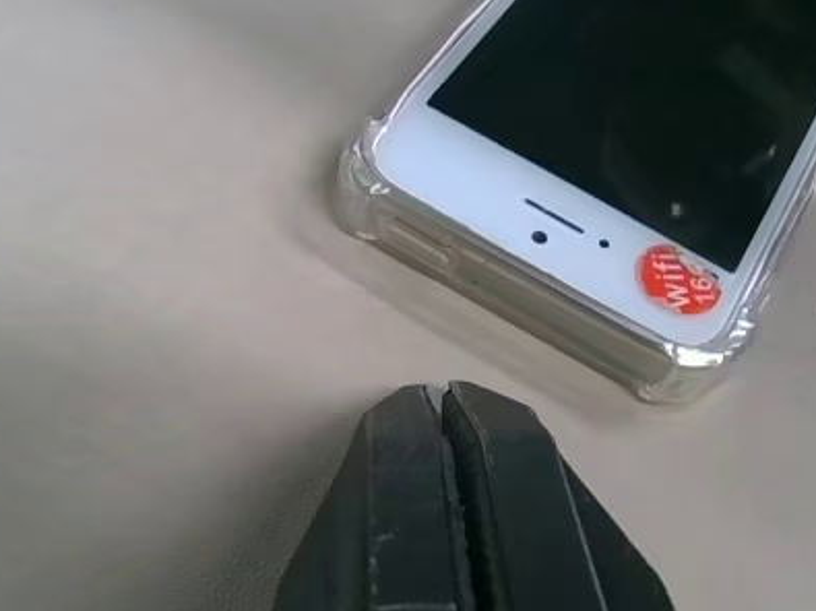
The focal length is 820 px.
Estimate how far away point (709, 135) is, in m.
0.122
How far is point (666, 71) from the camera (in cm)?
12.7
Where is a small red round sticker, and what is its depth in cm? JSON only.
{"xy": [676, 277], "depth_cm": 11.0}
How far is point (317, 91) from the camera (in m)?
0.126
